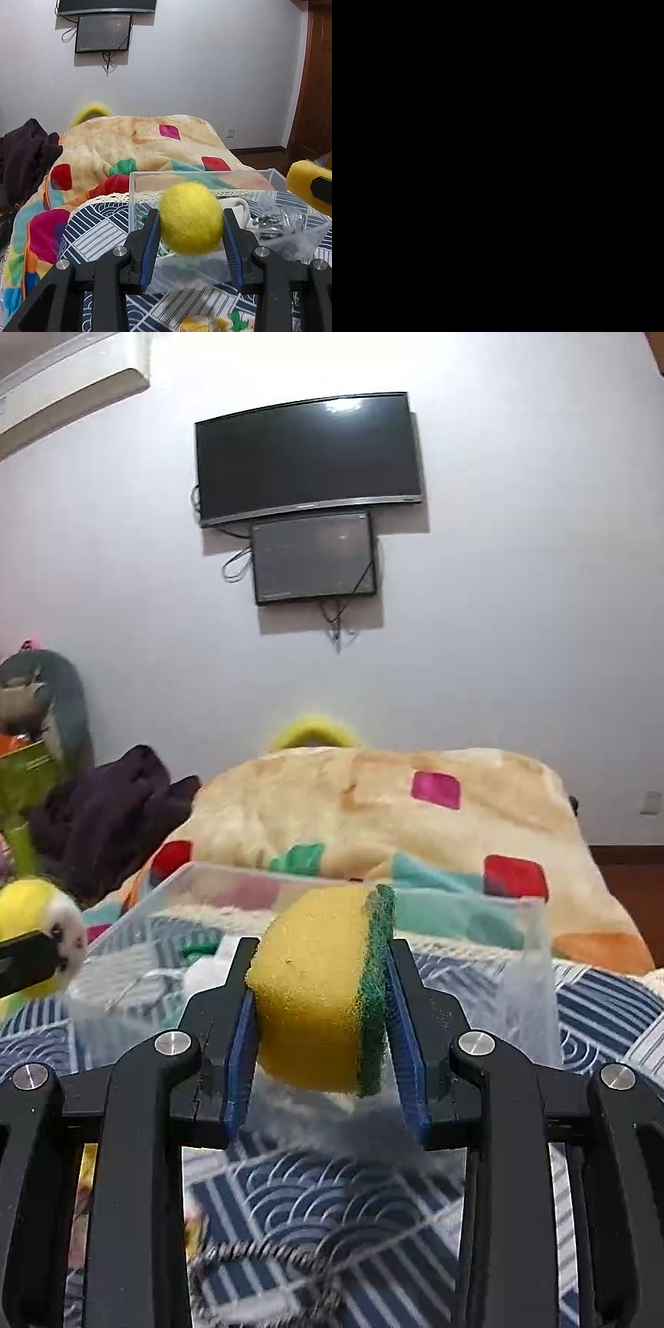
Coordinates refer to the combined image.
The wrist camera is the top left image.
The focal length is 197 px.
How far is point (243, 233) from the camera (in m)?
0.092
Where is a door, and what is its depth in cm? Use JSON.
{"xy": [329, 86], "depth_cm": 155.9}
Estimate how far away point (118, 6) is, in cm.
97.0
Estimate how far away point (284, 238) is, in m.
0.189
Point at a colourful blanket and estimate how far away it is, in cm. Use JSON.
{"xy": [128, 143], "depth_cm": 68.3}
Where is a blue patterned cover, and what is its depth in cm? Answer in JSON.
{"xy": [96, 230], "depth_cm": 25.5}
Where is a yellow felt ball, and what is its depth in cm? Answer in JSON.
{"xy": [190, 218], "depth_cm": 10.4}
